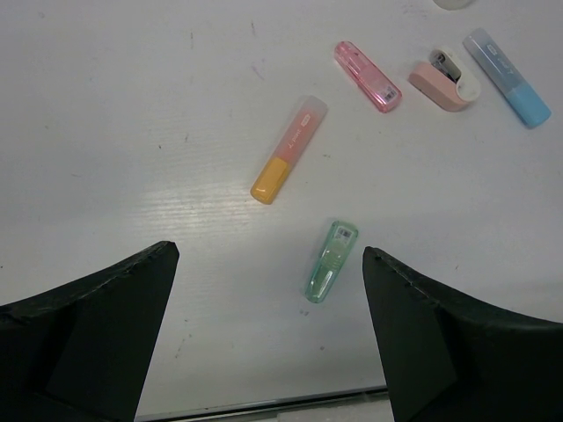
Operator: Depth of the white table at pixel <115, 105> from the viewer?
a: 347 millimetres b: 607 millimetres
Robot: a
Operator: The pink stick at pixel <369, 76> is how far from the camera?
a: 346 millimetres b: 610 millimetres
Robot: a
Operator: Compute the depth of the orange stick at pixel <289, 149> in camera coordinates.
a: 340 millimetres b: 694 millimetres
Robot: a
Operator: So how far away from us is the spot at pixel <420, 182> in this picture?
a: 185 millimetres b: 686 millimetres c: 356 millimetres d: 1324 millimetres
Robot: c
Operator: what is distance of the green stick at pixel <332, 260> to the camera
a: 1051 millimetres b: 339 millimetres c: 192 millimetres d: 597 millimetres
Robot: b
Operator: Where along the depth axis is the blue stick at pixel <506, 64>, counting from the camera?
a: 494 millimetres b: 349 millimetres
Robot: b
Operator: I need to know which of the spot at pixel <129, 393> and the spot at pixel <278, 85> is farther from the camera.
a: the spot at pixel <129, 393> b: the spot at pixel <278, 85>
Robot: b
